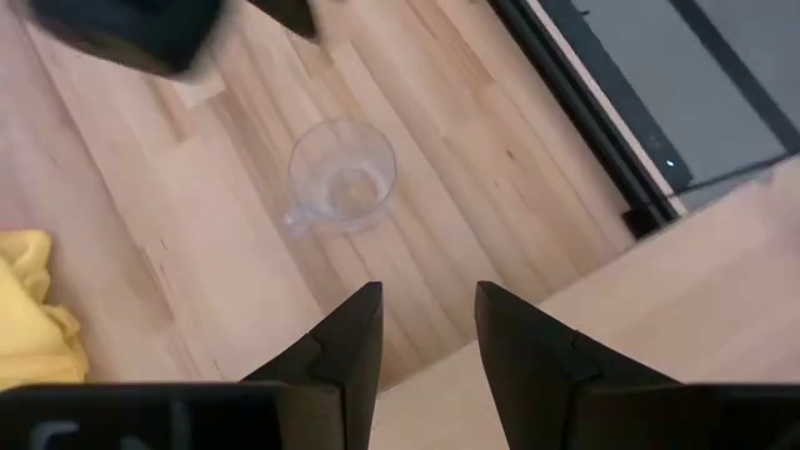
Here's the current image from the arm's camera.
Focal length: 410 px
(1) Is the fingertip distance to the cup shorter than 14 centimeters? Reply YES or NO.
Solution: NO
